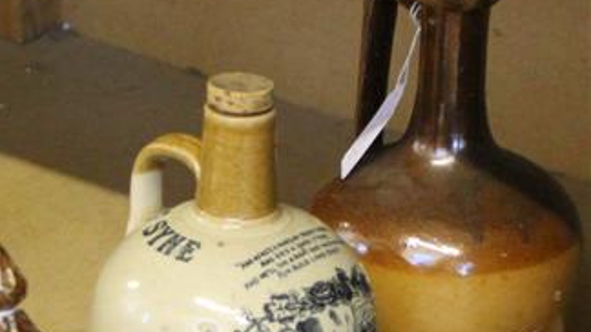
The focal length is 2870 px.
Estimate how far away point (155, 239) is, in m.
1.257
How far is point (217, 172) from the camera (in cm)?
124.3
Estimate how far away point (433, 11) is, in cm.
136.1
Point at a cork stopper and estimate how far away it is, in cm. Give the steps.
Position in the image: (239, 93)
Opposite edges: (208, 92), (272, 95)
Span in pixels = sqrt((272 - 208)**2 + (95 - 92)**2) = 64 px
Actual span ~ 2.7 cm
Depth = focal length * actual span / span in pixels = 2870 * 2.7 / 64 = 121.1 cm
